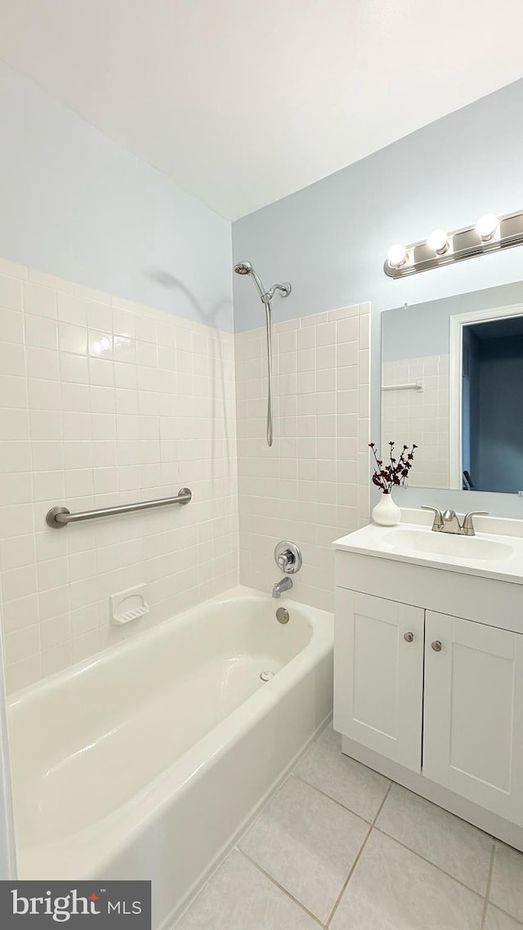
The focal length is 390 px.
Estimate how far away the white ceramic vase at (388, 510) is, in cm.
161.1
